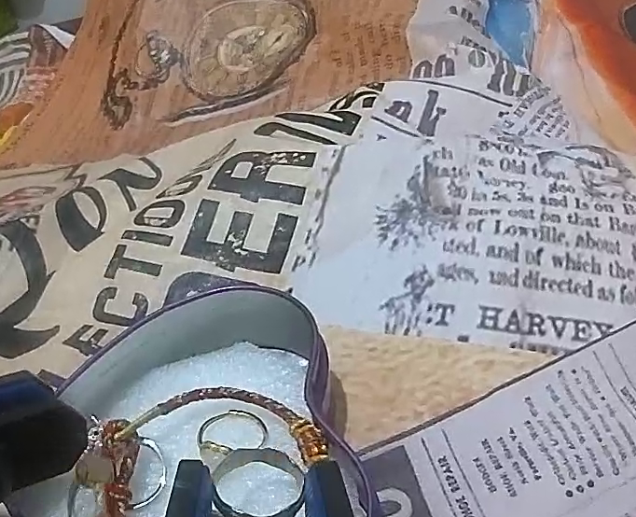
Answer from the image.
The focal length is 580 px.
How far does the point at (148, 203) lie from the point of view of this shot?
245 mm
What's the camera's distance to the point at (146, 142)?
458 mm
closer one? the point at (566, 188) / the point at (532, 365)
the point at (532, 365)
Which is closest to the camera between the point at (149, 90) and the point at (418, 316)?
the point at (418, 316)
